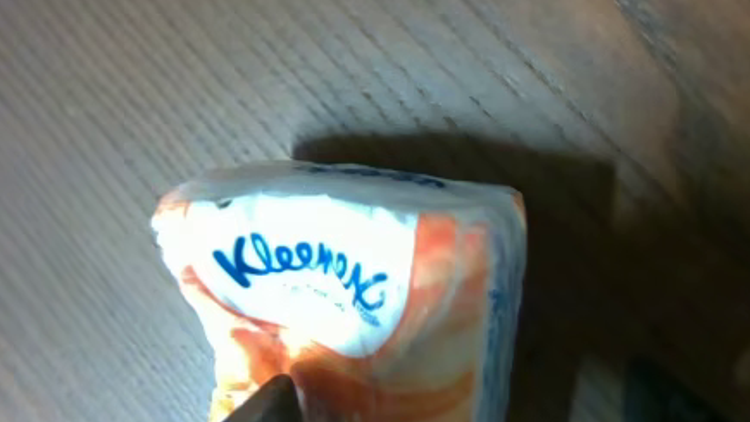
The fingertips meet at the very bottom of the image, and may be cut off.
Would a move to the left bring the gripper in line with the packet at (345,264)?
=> yes
